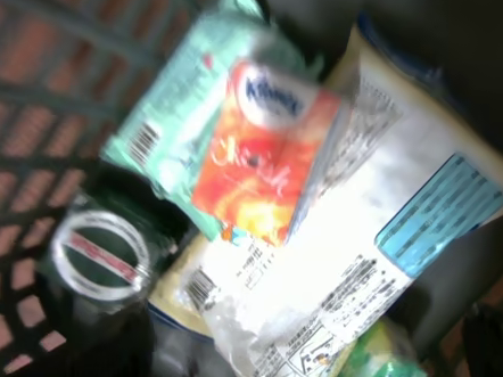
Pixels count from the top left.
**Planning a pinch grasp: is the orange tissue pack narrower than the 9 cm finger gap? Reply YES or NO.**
YES

